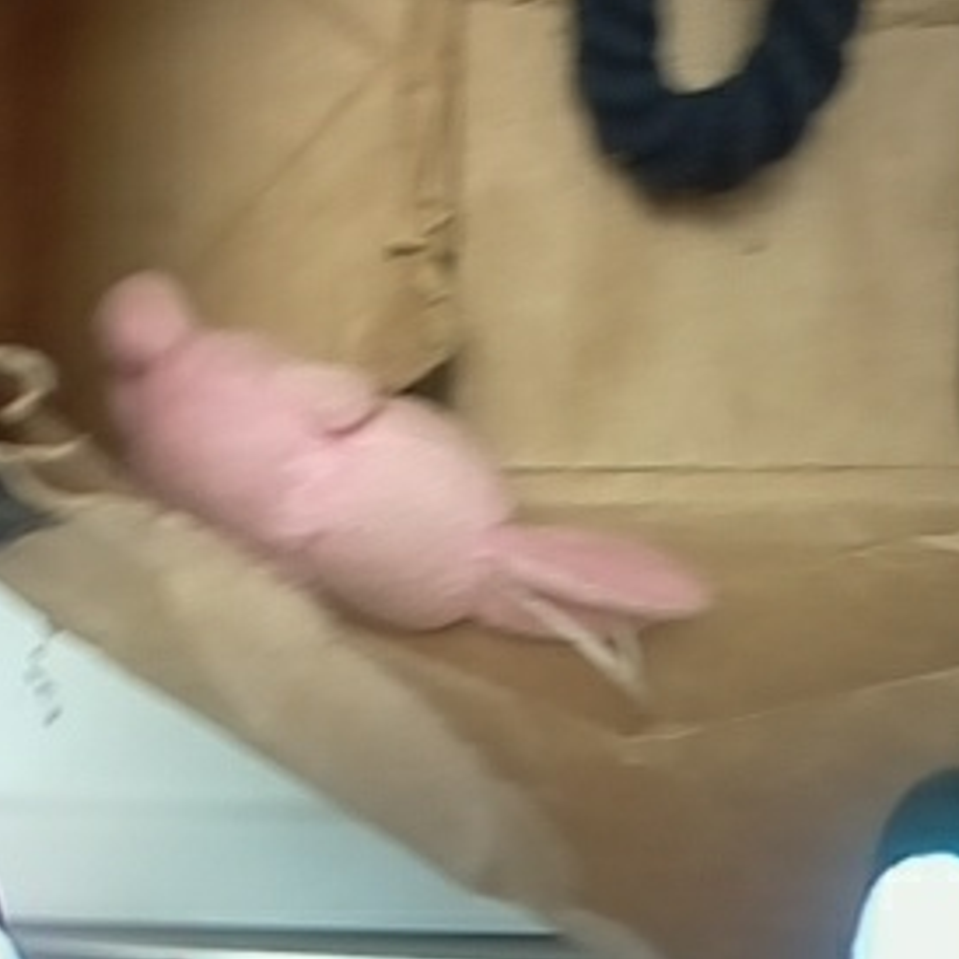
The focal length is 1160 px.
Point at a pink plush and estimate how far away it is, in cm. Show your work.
Pixel: (376, 498)
Endpoints: (109, 368), (629, 627)
Size in pixels = sqrt((629 - 109)^2 + (627 - 368)^2) = 581 px
Physical size: about 9.6 cm
Depth = focal length * physical size / size in pixels = 1160 * 9.6 / 581 = 19.2 cm
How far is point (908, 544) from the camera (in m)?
0.213
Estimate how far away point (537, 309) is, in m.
0.224
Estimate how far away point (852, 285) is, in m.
0.220
